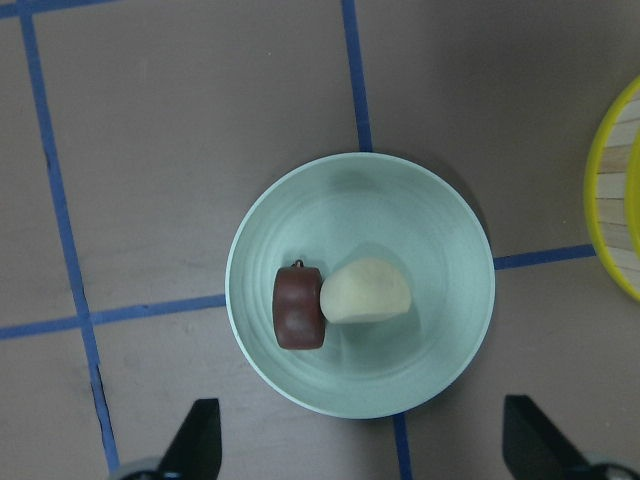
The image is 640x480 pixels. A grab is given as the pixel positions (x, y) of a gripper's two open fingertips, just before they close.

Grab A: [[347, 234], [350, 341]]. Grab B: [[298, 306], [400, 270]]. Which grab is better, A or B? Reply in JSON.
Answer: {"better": "A", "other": "slips"}

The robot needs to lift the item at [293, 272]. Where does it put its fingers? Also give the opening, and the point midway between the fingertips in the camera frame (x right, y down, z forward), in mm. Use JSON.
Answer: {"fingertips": [[336, 246], [343, 330]], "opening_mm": 63, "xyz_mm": [11, 37, 339]}

